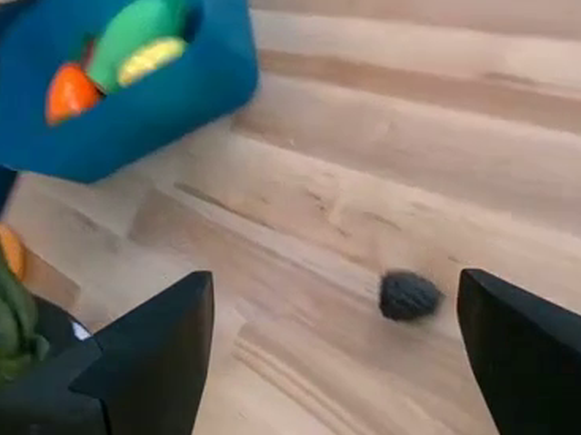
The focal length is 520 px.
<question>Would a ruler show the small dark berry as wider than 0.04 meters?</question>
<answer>no</answer>
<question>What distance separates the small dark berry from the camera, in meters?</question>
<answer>It's roughly 0.218 meters from the lens.</answer>
